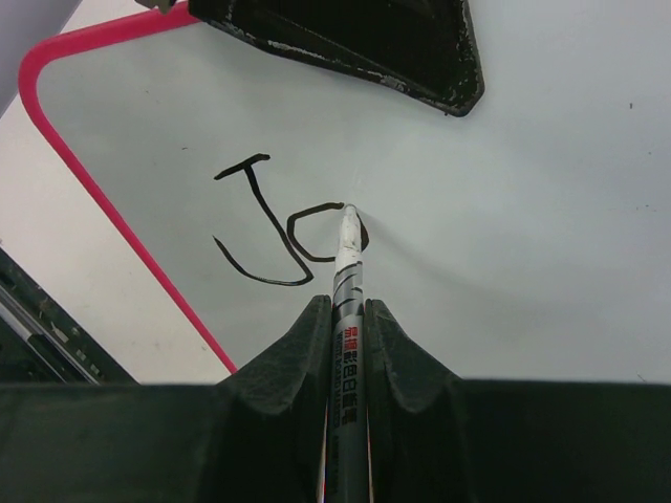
From the camera's viewpoint, the farther of the spot at pixel (348, 409) and the spot at pixel (497, 290) is the spot at pixel (497, 290).
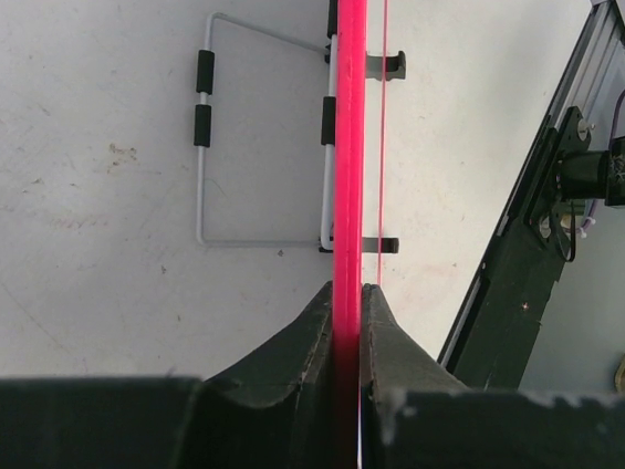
From the camera's viewpoint, the farther of the spot at pixel (227, 251) and the spot at pixel (434, 303) is the spot at pixel (434, 303).
